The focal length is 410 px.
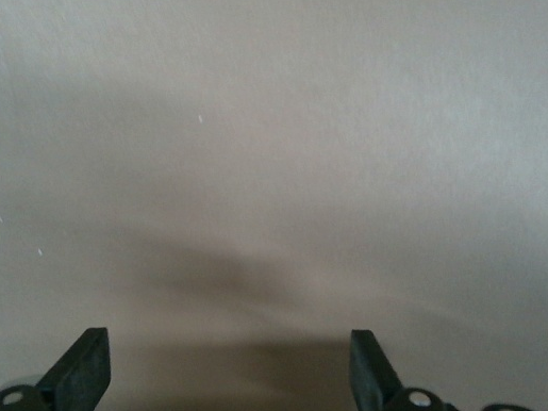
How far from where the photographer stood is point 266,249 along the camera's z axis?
0.214m

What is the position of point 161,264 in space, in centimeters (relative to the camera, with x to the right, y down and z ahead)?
(-5.9, 3.1, 21.4)

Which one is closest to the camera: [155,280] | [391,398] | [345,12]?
[391,398]

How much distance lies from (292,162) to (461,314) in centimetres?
12.4

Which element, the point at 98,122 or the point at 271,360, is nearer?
the point at 98,122

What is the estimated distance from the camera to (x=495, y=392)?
0.785ft

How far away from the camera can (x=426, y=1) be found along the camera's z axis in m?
0.192

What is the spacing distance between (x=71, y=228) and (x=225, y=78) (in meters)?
0.109

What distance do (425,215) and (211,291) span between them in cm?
11.8

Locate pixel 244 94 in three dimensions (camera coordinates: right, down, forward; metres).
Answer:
(-0.014, -0.054, 0.197)

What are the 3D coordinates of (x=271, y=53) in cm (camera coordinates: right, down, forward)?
(-0.1, -7.2, 19.4)

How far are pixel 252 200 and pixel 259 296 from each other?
5.2 centimetres

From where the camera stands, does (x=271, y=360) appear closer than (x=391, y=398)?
No

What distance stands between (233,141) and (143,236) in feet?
0.223

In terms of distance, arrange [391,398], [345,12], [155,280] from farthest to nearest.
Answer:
[155,280]
[345,12]
[391,398]

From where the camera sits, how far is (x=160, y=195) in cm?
20.6

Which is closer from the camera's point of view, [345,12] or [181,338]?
[345,12]

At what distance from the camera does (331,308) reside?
223 millimetres

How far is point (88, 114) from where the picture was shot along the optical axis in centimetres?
19.6

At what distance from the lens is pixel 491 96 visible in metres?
0.203

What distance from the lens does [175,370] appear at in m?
0.227

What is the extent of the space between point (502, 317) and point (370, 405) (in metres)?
0.139

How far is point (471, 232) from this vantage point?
217mm
